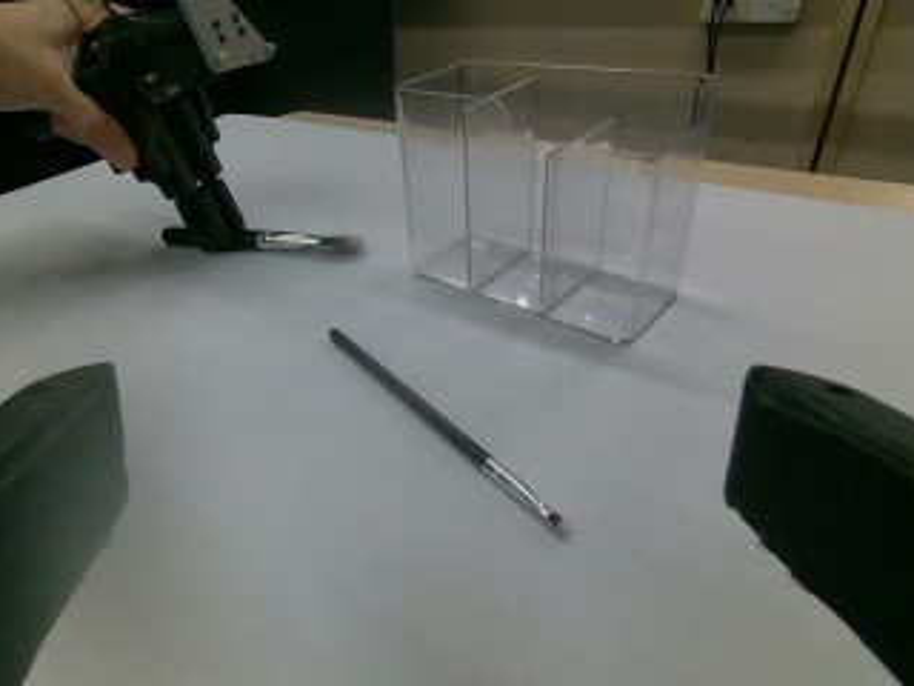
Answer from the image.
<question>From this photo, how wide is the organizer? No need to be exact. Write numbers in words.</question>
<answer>five inches</answer>
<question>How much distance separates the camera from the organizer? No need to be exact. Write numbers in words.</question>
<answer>ten inches</answer>
